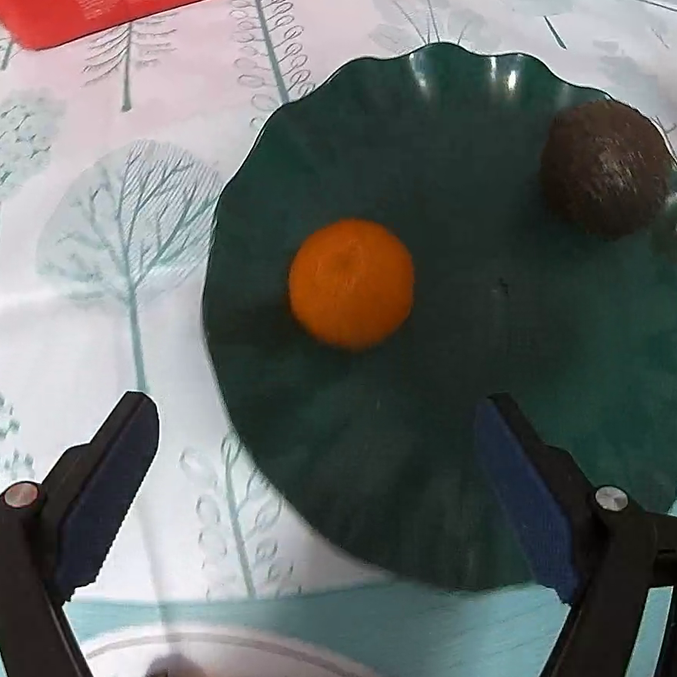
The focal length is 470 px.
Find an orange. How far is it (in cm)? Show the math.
Position in the image: (350, 276)
Opposite edges: (351, 219), (351, 349)
Size in the image = 349 - 219 = 130 px
Real size ≈ 4.6 cm
Distance from the camera = focal length · real size / size in the image = 470 · 4.6 / 130 = 16.6 cm
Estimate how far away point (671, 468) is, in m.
0.145
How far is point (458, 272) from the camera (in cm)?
19.2
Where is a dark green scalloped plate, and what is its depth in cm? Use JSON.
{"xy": [427, 144], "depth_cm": 20.9}
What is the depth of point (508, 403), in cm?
10.3
